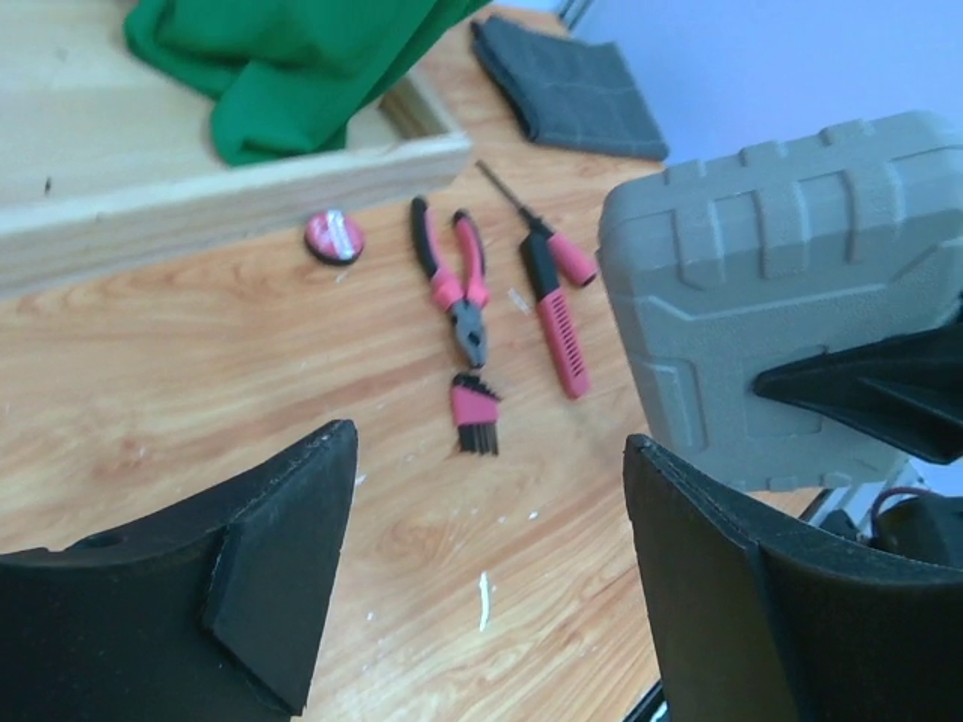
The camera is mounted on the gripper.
<question>Should the gripper translate right or left in the image frame to increase separation from the grey case near [757, 259]?</question>
<answer>Left.</answer>
<question>From the camera's point of view, does the grey case near [757, 259] need to move closer or farther to get to the screwdriver near [577, 263]?</question>
<answer>Farther.</answer>
<question>State whether the screwdriver near [577, 263] appears to the right or left of the fingertips in the image.</question>
<answer>Right.</answer>
